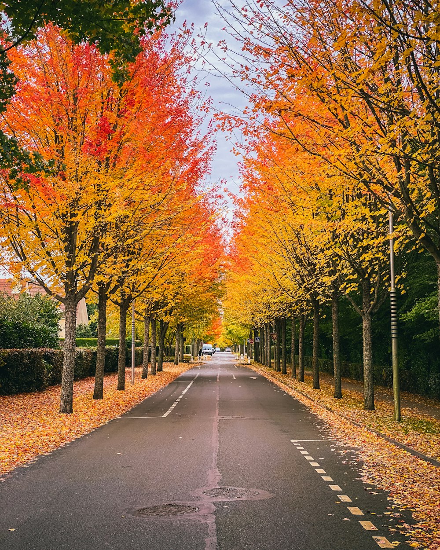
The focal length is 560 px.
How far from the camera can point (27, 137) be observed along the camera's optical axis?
51.5 ft

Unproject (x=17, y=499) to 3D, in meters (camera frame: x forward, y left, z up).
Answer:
(7.32, 2.66, -2.96)

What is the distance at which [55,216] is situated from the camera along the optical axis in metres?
15.6

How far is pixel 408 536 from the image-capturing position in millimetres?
5902

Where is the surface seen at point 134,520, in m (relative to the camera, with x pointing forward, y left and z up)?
(6.33, 0.97, -2.80)

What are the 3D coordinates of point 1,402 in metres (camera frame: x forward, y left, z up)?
(19.06, 7.48, -4.39)

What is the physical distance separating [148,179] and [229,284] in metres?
33.2

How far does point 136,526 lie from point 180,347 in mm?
58456

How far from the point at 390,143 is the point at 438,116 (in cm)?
136

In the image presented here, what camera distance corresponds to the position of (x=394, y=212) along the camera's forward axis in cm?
1093

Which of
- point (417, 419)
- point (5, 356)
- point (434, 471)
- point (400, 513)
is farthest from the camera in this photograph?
point (5, 356)

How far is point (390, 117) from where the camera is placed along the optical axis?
32.4 ft

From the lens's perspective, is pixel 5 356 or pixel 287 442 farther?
pixel 5 356

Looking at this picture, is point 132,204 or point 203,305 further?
point 203,305

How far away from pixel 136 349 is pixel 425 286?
30.9m

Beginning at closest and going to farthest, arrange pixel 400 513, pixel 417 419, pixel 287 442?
pixel 400 513 < pixel 287 442 < pixel 417 419

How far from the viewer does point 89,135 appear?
1583cm

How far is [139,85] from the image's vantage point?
615 inches

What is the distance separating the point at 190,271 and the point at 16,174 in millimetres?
23719

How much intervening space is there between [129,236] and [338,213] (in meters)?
6.74

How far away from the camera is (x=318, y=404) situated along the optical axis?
2094 cm

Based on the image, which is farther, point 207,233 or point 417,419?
point 207,233

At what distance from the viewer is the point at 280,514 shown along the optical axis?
662cm
